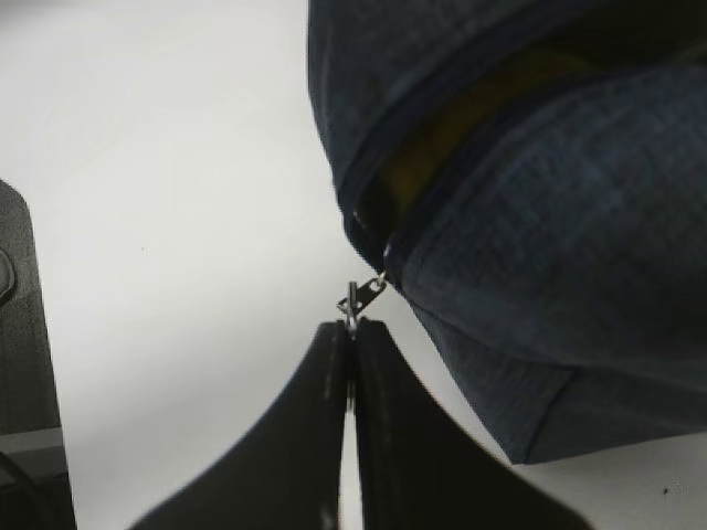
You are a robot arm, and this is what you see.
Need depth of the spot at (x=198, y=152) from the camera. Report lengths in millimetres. It's roughly 315 millimetres from the lens.
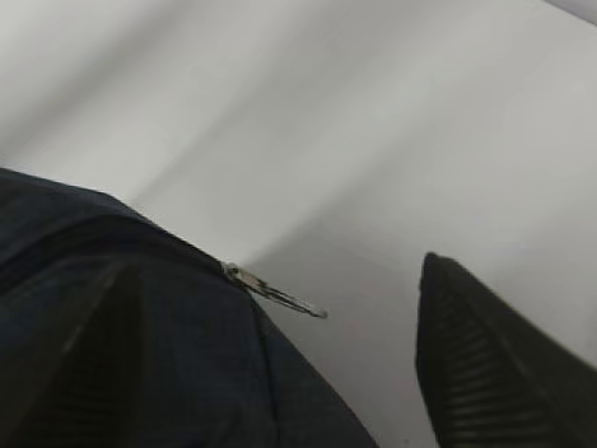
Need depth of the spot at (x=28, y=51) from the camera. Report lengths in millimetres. It's roughly 445 millimetres from the lens.
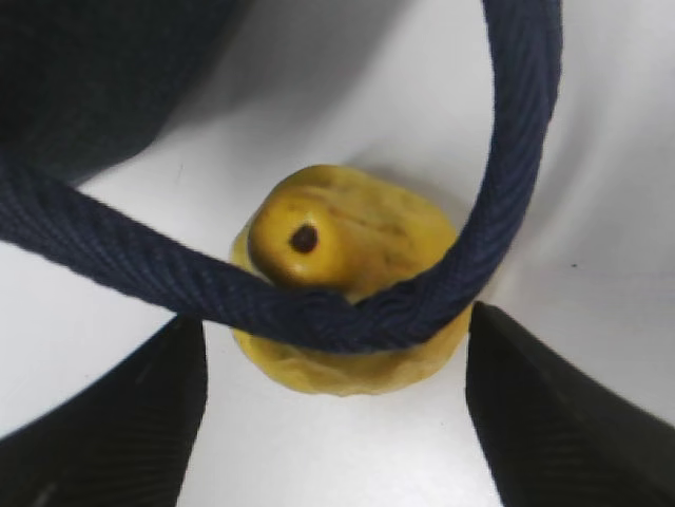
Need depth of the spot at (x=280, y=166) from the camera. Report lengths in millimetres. It's roughly 218 millimetres from the lens.
